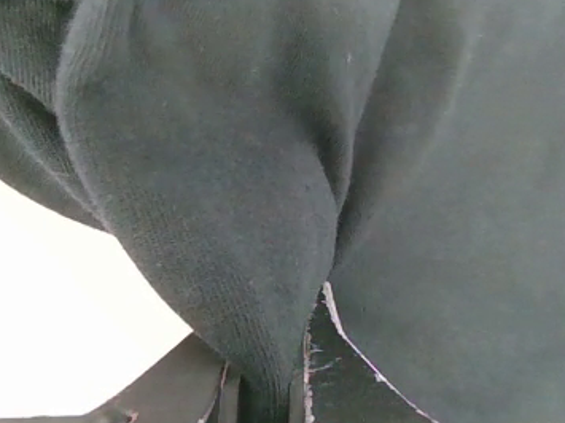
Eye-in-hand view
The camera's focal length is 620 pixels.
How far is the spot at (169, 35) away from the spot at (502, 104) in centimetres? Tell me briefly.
About 16 centimeters apart.
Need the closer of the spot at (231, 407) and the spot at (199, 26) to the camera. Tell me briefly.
It looks like the spot at (231, 407) is nearer.
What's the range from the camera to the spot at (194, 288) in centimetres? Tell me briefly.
Somewhere near 9 centimeters.
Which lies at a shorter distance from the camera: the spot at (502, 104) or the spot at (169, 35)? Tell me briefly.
Looks like the spot at (169, 35).
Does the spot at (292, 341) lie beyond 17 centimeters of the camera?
no
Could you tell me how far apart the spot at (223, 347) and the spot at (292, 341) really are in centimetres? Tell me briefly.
approx 1 centimeter
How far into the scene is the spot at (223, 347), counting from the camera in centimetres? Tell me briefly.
The spot at (223, 347) sits about 9 centimeters away.
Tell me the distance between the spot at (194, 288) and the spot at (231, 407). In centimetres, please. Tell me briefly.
It comes to 2 centimeters.
